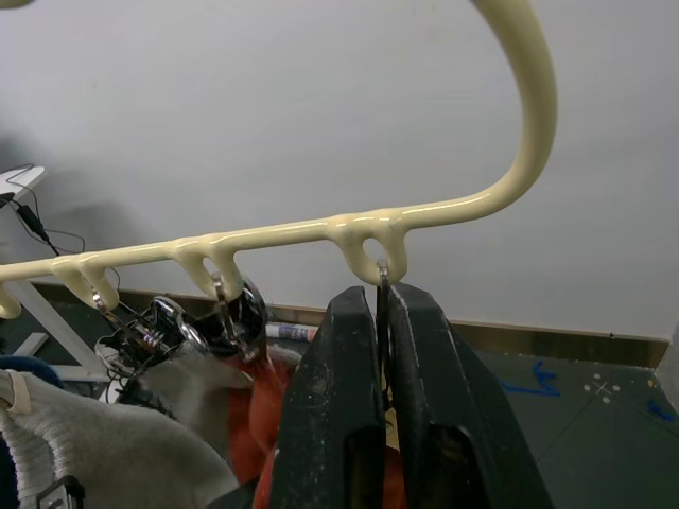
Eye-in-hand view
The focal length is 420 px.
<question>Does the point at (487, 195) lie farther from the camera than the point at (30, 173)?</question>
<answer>No</answer>
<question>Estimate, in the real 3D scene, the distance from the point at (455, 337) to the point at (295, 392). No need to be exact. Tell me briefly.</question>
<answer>Around 3 centimeters, point to point.</answer>
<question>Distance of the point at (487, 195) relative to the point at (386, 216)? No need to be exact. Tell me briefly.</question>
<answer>I get 2 centimeters.</answer>
